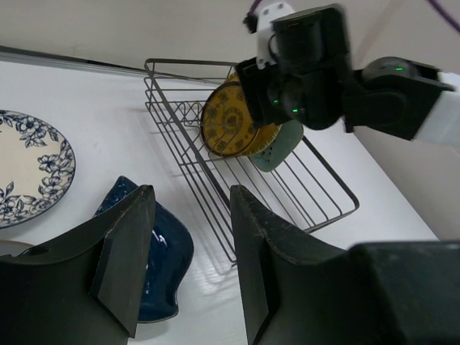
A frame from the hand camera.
### left or right of the gripper, the blue-floral white round plate located at <9, 163>? Answer in JSON.
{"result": "left"}

### Estimate the distance from the camera to the blue-floral white round plate located at <9, 163>. Measure in mm. Roughly is fine. Answer in JSON.
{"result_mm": 462}

### How far ahead of the fingertips, along the gripper's axis, is the dark blue plate located at <171, 253>, in mm? Roughly is fine. Answer in JSON.
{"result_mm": 86}

### In order to align with the dark blue plate located at <171, 253>, should the arm translate left or right? Answer in JSON.
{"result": "left"}

